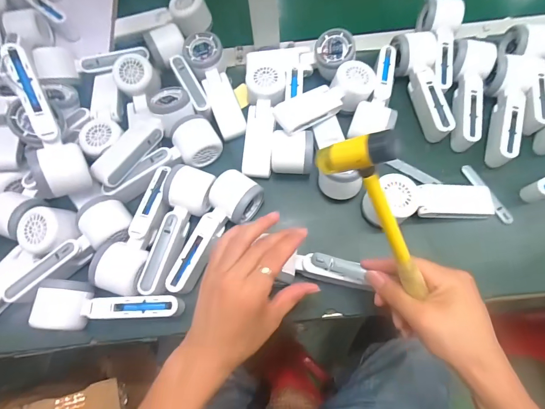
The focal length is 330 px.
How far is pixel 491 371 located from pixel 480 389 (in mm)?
18

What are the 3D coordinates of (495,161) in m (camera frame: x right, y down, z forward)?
(0.306, -0.058, 0.450)

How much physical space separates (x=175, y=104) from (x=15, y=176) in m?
0.227

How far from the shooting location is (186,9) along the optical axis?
530 mm

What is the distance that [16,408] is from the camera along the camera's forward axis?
55.2cm

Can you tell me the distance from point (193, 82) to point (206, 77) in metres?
0.022

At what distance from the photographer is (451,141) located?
47.9 centimetres

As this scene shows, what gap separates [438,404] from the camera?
50.7 cm

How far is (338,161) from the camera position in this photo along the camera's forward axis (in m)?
0.260

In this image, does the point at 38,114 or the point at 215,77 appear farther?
the point at 215,77

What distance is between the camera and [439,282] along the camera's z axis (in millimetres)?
304

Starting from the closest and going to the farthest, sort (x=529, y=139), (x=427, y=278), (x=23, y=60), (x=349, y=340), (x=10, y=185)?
1. (x=427, y=278)
2. (x=23, y=60)
3. (x=10, y=185)
4. (x=529, y=139)
5. (x=349, y=340)

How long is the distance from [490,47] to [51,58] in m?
0.649

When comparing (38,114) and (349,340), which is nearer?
(38,114)

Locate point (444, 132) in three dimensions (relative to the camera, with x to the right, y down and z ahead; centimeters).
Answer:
(23.5, -9.8, 44.7)

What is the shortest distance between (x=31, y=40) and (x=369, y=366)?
776 millimetres

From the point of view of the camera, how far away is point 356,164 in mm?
252

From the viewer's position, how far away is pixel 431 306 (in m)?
0.299

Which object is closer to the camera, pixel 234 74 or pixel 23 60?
pixel 23 60

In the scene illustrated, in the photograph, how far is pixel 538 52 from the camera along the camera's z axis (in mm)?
473

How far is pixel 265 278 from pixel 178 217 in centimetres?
16.3

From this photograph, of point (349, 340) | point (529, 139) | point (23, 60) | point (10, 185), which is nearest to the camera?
point (23, 60)

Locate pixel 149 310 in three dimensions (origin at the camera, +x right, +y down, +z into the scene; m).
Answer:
(-0.140, 0.121, 0.374)
